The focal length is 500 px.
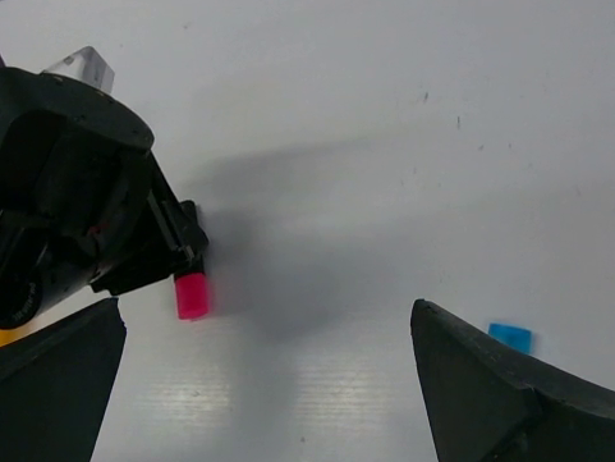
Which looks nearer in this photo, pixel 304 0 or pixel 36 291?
pixel 36 291

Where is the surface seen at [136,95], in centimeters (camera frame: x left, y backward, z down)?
(18.0, -52.0, -14.2)

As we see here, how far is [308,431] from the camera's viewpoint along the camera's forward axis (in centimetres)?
34.7

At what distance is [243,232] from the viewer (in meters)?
0.422

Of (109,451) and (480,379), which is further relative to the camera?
(109,451)

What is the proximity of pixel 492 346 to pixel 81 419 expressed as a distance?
0.096m

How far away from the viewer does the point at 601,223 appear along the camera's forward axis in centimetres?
34.3

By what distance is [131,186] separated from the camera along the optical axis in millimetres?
230

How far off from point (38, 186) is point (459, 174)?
11.41 inches

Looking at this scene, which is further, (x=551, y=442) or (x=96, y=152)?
(x=96, y=152)

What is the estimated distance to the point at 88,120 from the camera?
0.207 metres

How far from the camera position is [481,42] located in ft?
1.382

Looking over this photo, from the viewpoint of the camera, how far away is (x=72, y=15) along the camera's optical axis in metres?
0.604

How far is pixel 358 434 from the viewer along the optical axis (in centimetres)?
33.7

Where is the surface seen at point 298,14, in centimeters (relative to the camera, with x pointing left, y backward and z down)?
(0.9, -49.3, -21.0)

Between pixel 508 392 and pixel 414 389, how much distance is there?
0.877ft

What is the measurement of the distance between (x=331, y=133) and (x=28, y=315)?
28.0 centimetres

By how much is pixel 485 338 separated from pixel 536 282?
25.5 cm

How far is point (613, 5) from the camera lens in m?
0.399

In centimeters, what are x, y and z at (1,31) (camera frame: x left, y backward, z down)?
(39.8, -63.9, -26.0)

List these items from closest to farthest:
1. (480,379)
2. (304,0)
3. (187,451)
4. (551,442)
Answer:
1. (551,442)
2. (480,379)
3. (187,451)
4. (304,0)

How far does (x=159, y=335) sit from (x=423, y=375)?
0.316 m

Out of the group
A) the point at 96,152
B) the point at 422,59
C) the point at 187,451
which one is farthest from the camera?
the point at 422,59
